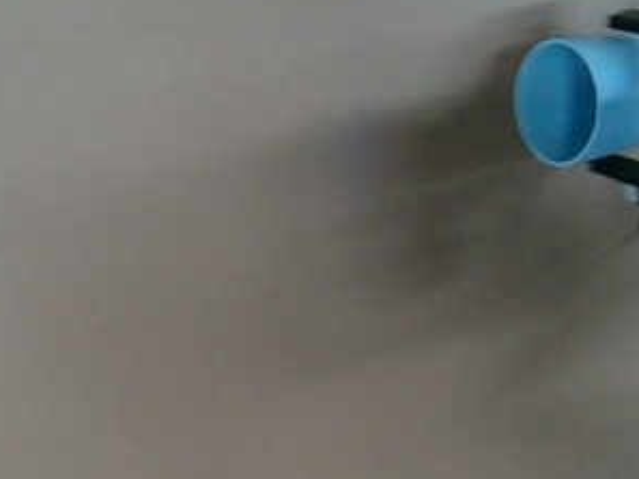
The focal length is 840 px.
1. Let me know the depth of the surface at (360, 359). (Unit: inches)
23.4in, roughly.
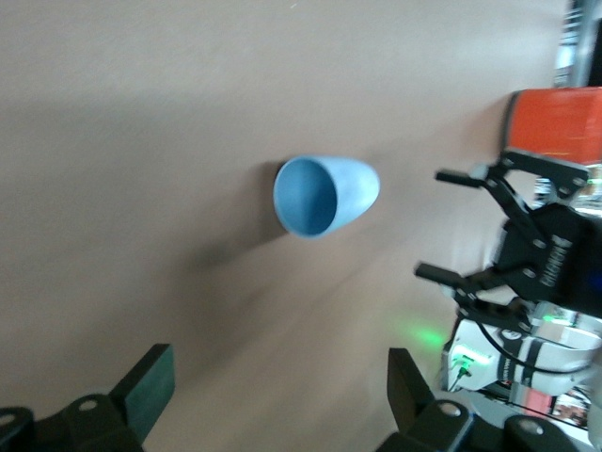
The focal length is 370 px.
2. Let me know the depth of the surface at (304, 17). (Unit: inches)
14.0in, roughly.
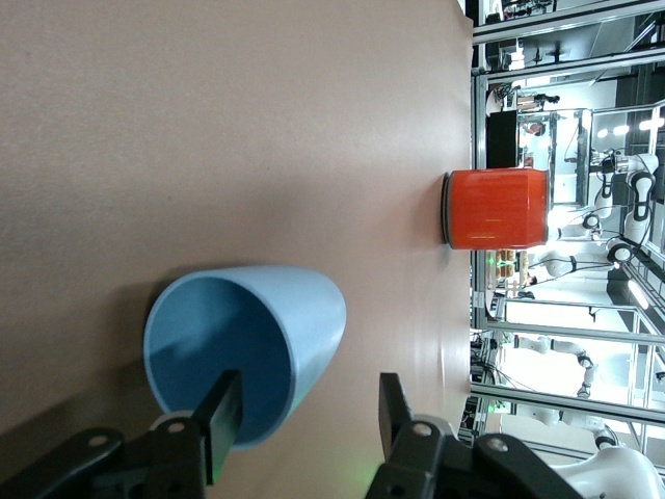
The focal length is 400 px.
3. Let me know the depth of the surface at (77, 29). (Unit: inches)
6.2in, roughly.
